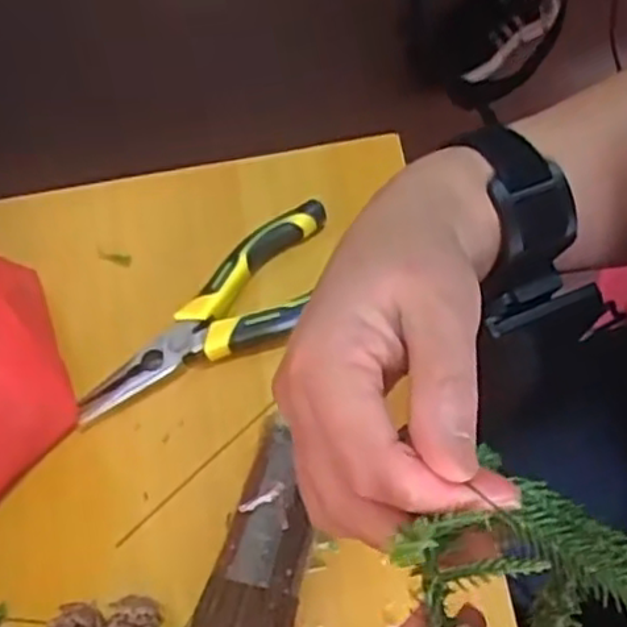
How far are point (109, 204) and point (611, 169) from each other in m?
0.286

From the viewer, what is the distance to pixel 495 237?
30.3 centimetres

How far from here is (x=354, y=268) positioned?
254 mm

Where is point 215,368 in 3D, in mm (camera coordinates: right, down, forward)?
(-48, 28, 426)

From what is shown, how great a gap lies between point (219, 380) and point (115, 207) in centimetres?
13.1

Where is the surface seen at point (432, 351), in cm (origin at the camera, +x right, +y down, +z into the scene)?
(3.4, 1.1, 23.4)

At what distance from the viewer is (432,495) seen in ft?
0.710

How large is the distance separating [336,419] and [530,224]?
12.4cm

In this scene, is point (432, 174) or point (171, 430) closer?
point (432, 174)

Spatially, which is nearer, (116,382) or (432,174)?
(432,174)

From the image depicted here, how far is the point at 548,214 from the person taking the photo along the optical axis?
30.8 cm

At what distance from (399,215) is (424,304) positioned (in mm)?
47

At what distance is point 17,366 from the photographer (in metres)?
0.398

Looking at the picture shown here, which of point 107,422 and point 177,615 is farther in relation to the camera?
point 107,422

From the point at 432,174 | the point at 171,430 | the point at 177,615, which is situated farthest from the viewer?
the point at 171,430

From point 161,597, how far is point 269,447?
0.084 meters

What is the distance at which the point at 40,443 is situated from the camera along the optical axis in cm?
40.4

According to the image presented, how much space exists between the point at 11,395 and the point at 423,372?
0.763 feet

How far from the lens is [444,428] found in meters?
0.221

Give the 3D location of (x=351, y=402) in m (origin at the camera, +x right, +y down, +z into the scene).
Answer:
(0.011, 0.025, 0.228)

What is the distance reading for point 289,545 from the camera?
351mm

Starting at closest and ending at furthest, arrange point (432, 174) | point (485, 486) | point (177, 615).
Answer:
point (485, 486) < point (432, 174) < point (177, 615)

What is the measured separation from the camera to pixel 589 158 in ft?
1.041
